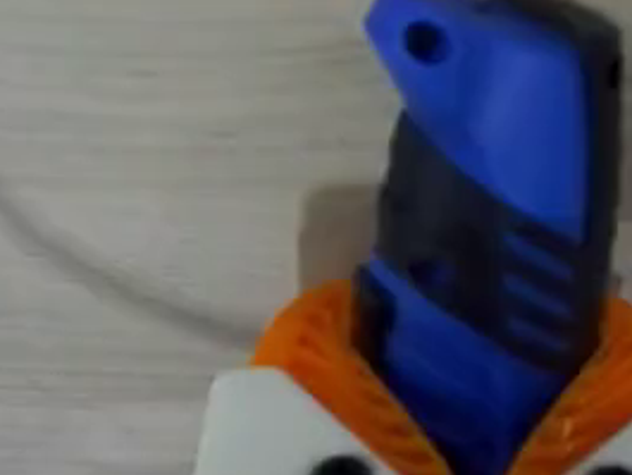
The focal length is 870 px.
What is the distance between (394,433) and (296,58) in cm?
7.5

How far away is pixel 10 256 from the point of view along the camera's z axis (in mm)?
203

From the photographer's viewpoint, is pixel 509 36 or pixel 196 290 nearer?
pixel 509 36

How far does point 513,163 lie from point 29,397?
134mm

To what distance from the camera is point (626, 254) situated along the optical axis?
0.19 metres

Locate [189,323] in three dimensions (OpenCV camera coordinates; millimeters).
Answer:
(-28, 20, 208)

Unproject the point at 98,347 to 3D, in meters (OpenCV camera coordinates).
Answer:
(-0.050, 0.026, 0.214)

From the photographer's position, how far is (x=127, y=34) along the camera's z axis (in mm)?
176

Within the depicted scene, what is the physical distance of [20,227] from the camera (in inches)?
7.85

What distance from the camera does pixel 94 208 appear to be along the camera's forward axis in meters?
0.20

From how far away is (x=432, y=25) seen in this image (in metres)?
0.16

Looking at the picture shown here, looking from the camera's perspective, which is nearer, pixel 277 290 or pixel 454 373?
pixel 454 373

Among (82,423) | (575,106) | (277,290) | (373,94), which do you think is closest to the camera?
(575,106)

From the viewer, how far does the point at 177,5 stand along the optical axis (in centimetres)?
17.3

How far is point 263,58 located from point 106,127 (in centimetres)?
3.6

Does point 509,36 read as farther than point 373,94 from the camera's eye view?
No

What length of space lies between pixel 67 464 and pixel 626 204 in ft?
0.50

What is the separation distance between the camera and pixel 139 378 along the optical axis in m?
0.22

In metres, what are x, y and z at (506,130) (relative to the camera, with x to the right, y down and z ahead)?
(0.034, -0.019, 0.154)

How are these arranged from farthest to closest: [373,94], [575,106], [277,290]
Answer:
[277,290], [373,94], [575,106]

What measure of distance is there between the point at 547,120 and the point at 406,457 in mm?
65

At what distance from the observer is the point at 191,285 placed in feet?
0.67

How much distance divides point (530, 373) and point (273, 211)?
6.6 centimetres
